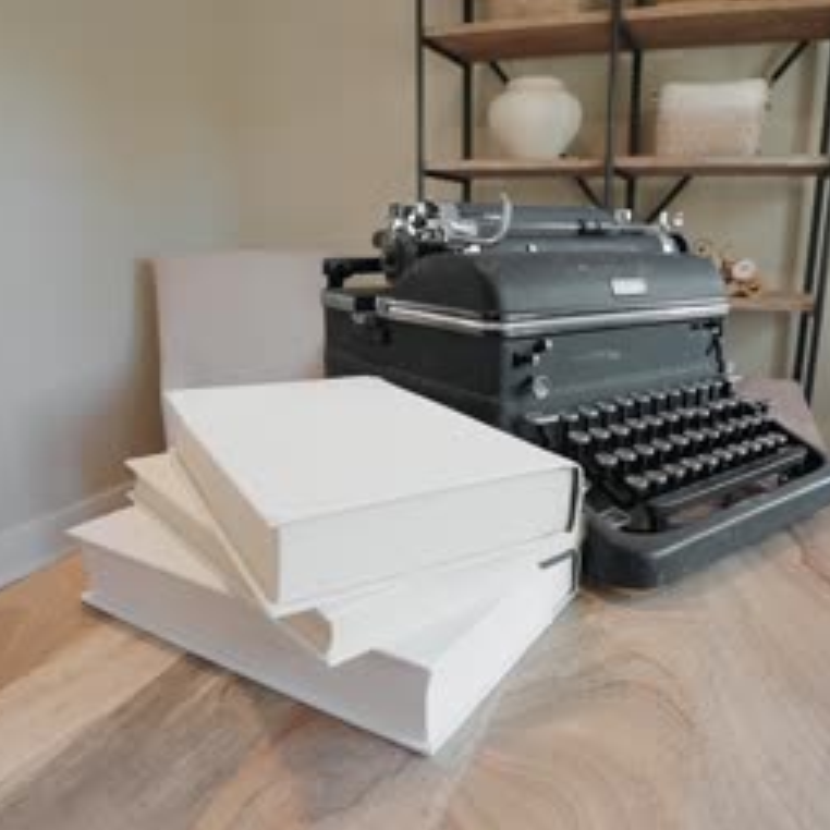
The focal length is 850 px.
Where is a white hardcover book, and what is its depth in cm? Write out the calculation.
Position in the image: (276, 661)
Opposite edges: (93, 583), (504, 674)
Size in the image = sqrt((504 - 93)^2 + (674 - 583)^2) = 421 px
True size ≈ 24.5 cm
Distance from the camera = focal length * true size / size in the image = 850 * 24.5 / 421 = 49.5 cm
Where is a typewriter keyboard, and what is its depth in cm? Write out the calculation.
Position in the image: (674, 452)
Opposite edges: (534, 439), (812, 455)
Size in the image = sqrt((812 - 534)^2 + (455 - 439)^2) = 278 px
True size ≈ 23.6 cm
Distance from the camera = focal length * true size / size in the image = 850 * 23.6 / 278 = 72.2 cm
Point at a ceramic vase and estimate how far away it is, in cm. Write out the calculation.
Position in the image: (534, 119)
Opposite edges: (491, 129), (580, 109)
Size in the image = sqrt((580 - 491)^2 + (129 - 109)^2) = 91 px
True size ≈ 18.4 cm
Distance from the camera = focal length * true size / size in the image = 850 * 18.4 / 91 = 171.9 cm
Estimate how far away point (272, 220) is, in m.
2.28
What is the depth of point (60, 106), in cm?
170.9
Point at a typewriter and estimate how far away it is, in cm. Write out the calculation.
Position in the image: (586, 374)
Opposite edges: (377, 236), (802, 517)
Size in the image = sqrt((802 - 377)^2 + (517 - 236)^2) = 509 px
True size ≈ 45.5 cm
Distance from the camera = focal length * true size / size in the image = 850 * 45.5 / 509 = 76.0 cm
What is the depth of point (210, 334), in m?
1.80
